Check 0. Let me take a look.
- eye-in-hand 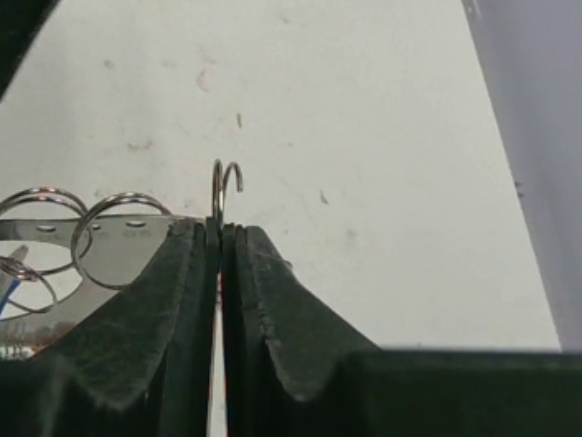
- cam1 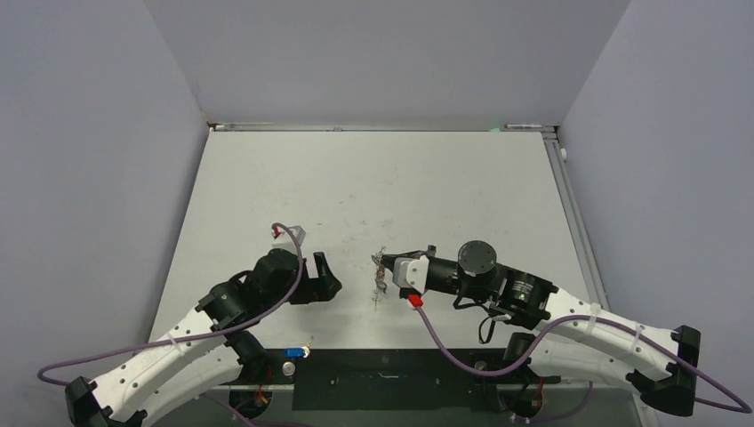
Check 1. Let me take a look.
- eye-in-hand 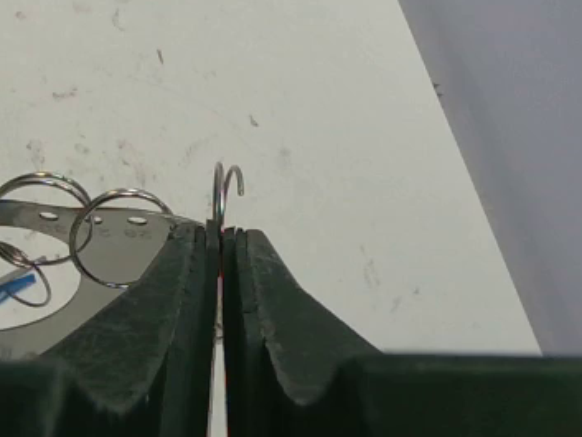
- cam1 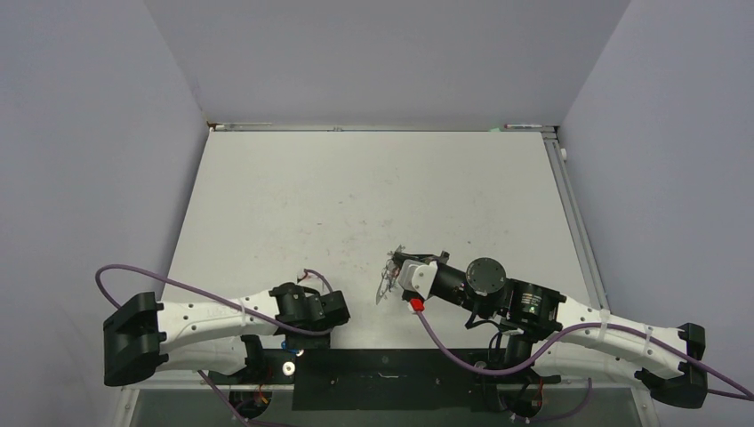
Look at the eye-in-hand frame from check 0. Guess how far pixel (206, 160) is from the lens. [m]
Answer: 0.506
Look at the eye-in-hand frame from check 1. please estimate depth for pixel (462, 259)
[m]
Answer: 0.705
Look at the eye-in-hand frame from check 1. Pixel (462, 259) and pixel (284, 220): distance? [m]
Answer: 0.223
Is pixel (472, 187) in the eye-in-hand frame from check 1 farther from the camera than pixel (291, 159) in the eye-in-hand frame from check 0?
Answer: yep
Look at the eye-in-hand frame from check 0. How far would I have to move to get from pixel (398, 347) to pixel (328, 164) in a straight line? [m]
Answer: 0.153
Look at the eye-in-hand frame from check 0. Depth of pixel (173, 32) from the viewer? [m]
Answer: 0.521
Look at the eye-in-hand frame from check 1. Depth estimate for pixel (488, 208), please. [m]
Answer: 0.789
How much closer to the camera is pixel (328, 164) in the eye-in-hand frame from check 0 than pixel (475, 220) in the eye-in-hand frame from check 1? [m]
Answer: 0.156
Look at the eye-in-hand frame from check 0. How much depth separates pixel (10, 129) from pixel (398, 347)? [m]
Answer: 0.165
